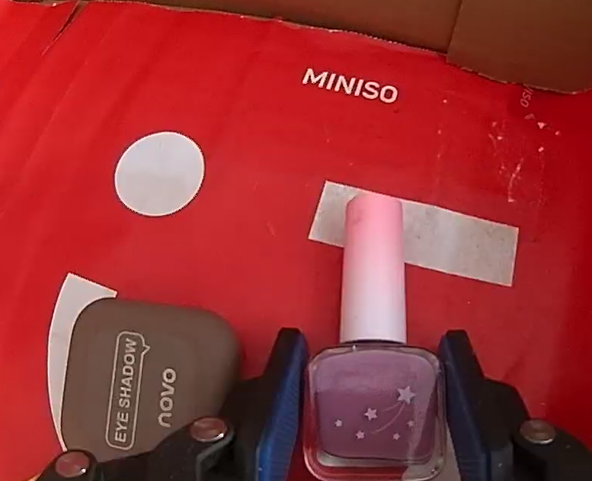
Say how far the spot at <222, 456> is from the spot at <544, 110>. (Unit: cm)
16 centimeters
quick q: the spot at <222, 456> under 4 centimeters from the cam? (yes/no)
No
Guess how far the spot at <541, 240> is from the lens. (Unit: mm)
134 millimeters
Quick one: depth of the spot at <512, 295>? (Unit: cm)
13 centimeters
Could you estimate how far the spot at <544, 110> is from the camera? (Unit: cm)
15 centimeters
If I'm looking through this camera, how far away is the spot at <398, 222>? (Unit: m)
0.13 meters
